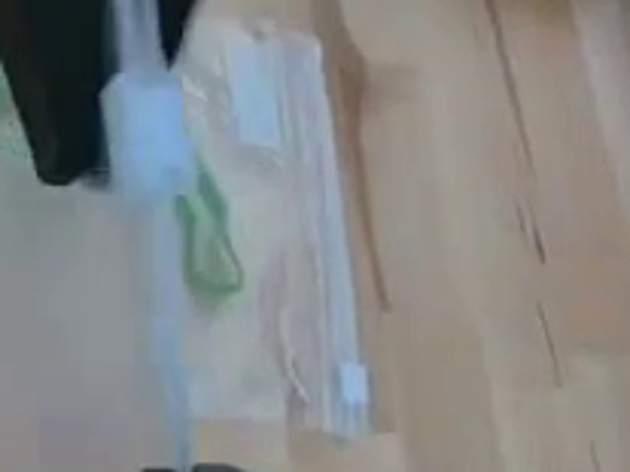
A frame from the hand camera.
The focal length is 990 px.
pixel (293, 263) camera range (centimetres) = 36.7
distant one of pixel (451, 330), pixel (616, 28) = pixel (616, 28)
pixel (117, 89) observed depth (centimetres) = 12.2
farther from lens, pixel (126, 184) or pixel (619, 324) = pixel (619, 324)
